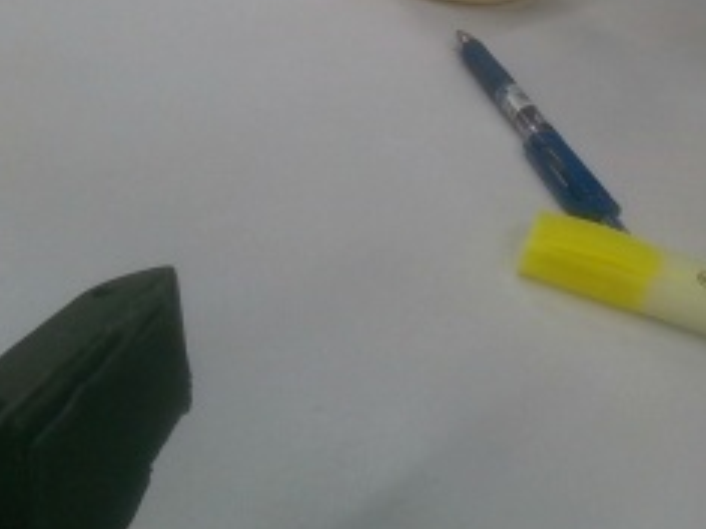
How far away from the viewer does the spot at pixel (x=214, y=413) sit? around 6.6 in
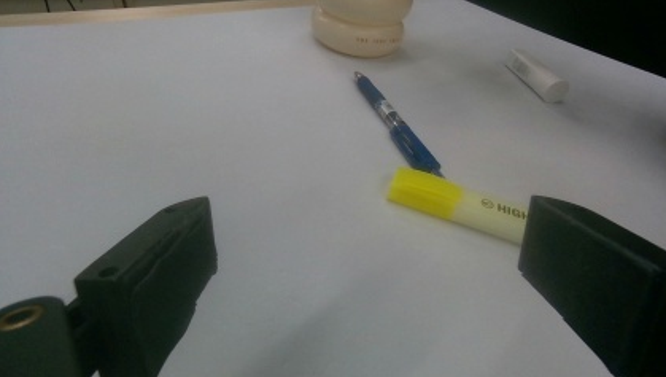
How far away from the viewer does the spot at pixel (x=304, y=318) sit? around 6.0 in
